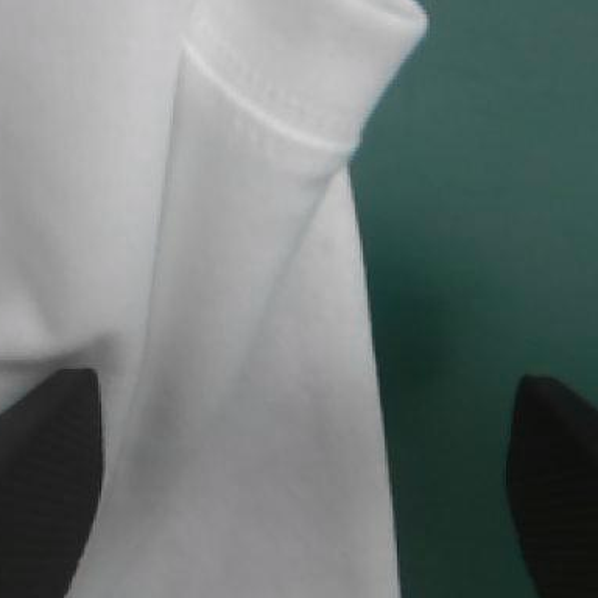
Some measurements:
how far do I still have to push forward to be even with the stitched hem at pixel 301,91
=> 2.8 centimetres
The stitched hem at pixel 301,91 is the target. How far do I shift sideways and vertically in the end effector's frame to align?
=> left by 0.1 centimetres, up by 4.8 centimetres
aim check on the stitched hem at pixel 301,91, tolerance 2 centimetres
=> no
